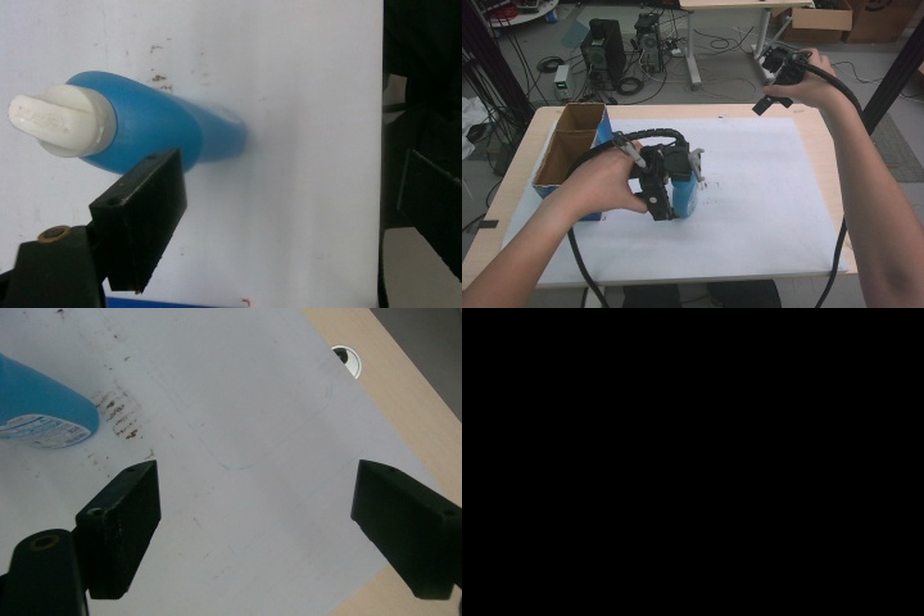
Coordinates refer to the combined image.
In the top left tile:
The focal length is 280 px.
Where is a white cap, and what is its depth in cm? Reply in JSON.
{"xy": [53, 121], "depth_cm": 11.5}
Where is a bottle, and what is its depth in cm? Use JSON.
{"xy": [152, 128], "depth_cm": 14.1}
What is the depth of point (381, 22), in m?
0.276
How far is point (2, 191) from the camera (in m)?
0.349
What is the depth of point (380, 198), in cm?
29.4
